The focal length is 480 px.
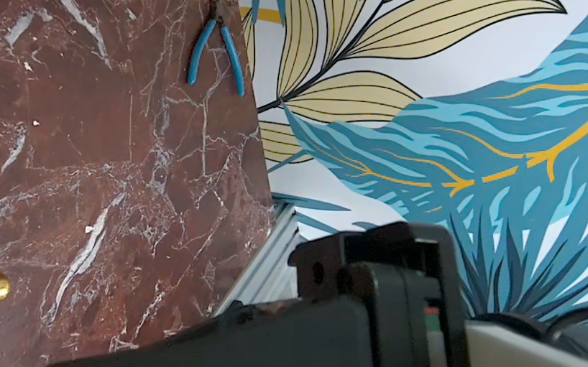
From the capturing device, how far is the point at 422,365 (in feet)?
0.435

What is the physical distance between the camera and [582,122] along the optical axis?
642 millimetres

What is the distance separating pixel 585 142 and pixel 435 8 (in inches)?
8.40

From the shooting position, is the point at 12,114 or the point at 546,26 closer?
the point at 12,114

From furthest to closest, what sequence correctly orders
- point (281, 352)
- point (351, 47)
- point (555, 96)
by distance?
point (351, 47) → point (555, 96) → point (281, 352)

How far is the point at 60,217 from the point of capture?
0.360 meters

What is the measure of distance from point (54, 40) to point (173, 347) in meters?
0.318

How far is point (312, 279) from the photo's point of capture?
6.80 inches

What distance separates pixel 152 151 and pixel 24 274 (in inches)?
7.20

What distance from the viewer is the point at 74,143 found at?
0.371 metres

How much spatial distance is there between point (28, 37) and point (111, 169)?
0.437 ft

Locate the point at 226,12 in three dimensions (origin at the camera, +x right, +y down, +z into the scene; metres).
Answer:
(-0.088, -0.202, 0.605)

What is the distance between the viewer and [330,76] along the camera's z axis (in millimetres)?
708

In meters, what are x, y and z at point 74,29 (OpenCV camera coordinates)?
(-0.181, -0.121, 0.367)

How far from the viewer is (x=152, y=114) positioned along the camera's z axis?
1.541ft

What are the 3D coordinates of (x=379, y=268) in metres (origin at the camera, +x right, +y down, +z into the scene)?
(0.020, 0.020, 0.137)

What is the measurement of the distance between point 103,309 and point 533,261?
0.558 metres

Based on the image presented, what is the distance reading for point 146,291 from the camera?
18.44 inches

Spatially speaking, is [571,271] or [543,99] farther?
[571,271]

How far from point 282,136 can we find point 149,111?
329mm

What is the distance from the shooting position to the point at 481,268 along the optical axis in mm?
760

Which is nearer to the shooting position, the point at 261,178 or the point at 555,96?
the point at 555,96

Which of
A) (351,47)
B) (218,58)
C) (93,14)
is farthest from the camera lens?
(351,47)
